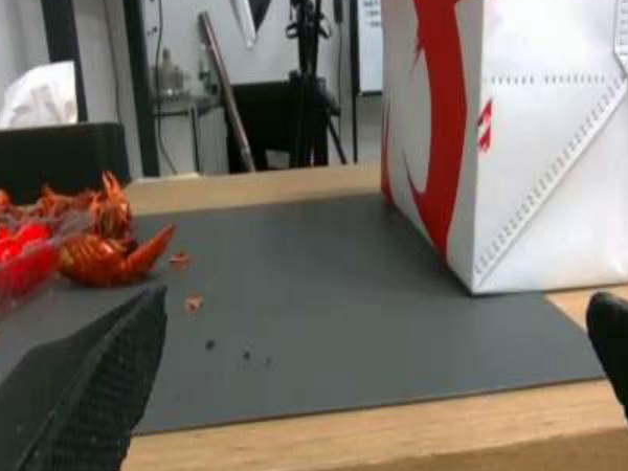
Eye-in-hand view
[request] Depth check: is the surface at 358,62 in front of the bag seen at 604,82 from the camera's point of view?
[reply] Nope
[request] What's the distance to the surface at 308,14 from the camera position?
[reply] 210.4 centimeters
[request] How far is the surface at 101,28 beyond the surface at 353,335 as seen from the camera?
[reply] 88.9 centimeters
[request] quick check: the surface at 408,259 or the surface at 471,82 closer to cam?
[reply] The surface at 471,82
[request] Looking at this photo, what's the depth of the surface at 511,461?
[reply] 18.6 centimeters
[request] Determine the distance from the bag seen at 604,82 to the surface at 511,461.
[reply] 19.0 centimeters
